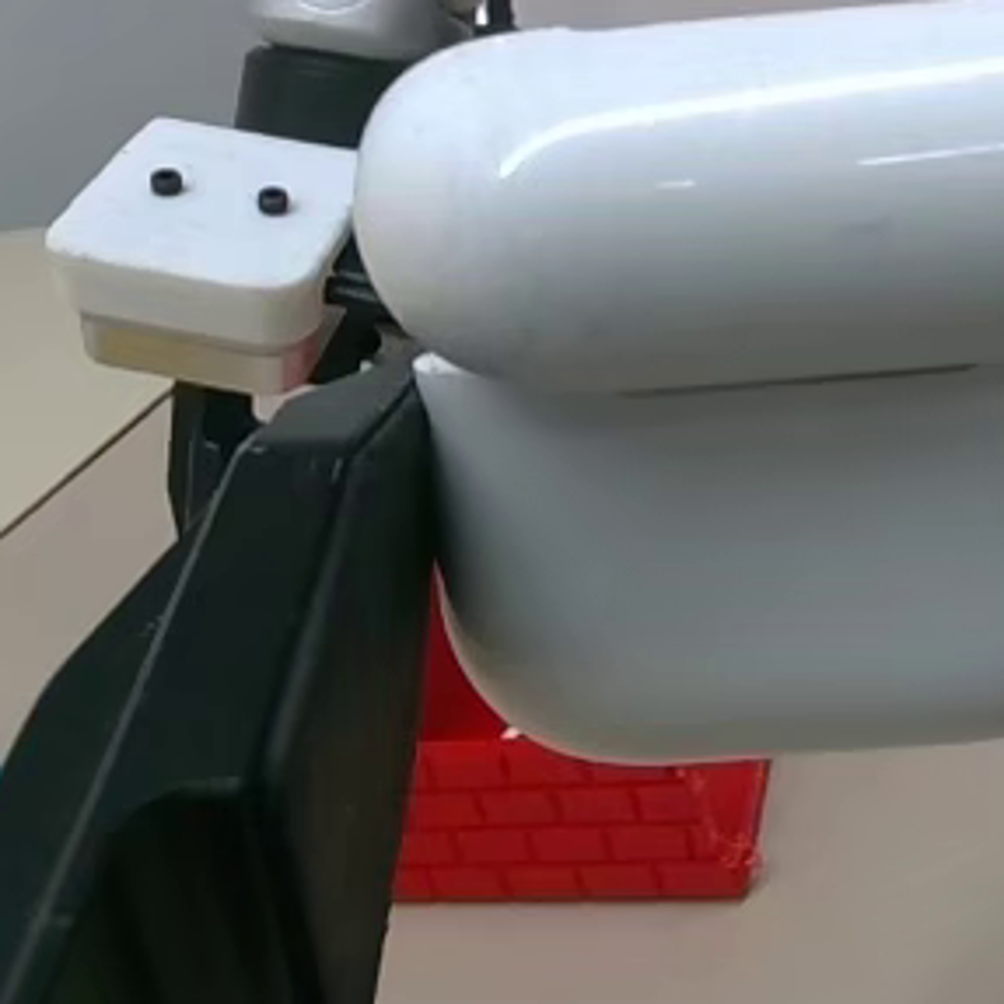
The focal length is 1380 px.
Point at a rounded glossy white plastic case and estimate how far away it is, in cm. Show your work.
Position in the image: (795, 414)
Opposite edges: (776, 14), (838, 746)
Apparent span = √((838 − 776)² + (746 − 14)²) = 735 px
Real span ≈ 4.9 cm
Depth = focal length × real span ÷ apparent span = 1380 × 4.9 ÷ 735 = 9.2 cm
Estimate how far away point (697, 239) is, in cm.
7.5
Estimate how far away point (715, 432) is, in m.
0.09
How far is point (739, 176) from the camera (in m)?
0.07
